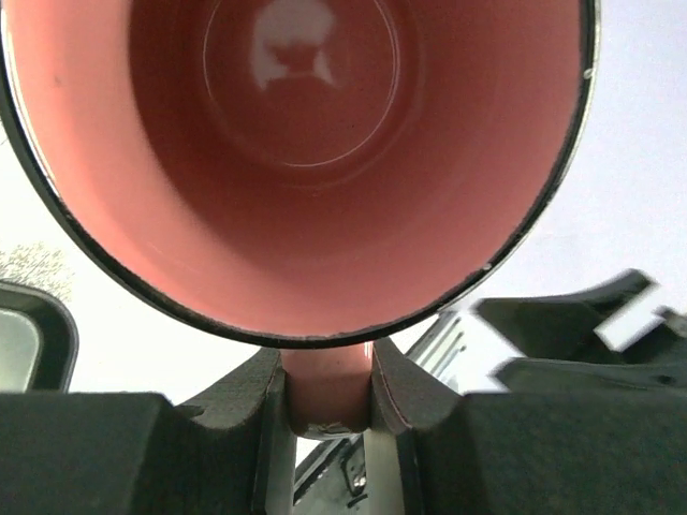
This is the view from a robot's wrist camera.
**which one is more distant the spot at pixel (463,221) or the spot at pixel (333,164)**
the spot at pixel (333,164)

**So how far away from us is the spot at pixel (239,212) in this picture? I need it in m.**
0.111 m

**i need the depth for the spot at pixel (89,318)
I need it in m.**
0.340 m

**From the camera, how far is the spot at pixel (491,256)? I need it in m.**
0.083 m

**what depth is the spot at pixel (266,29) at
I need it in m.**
0.119 m

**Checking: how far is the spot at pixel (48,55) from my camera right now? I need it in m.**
0.072 m

